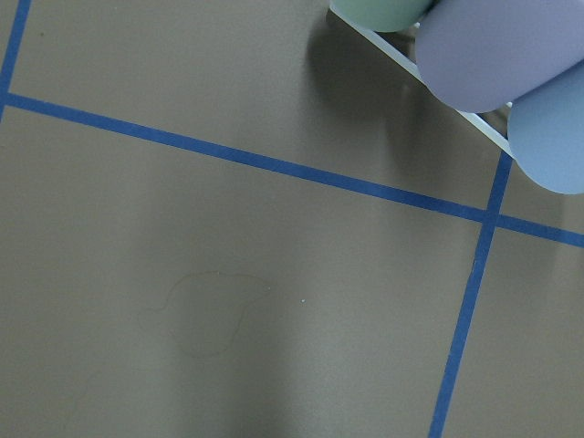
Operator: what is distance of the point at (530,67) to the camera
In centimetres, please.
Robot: I'd say 21.7 cm.
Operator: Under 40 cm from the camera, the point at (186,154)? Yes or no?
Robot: yes
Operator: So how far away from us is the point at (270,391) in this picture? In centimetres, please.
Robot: The point at (270,391) sits about 33.1 cm away.
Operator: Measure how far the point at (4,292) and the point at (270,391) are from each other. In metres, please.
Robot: Best guess: 0.228 m.
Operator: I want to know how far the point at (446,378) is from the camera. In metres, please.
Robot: Close to 0.327 m.
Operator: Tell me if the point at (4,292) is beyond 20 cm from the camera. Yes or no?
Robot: yes
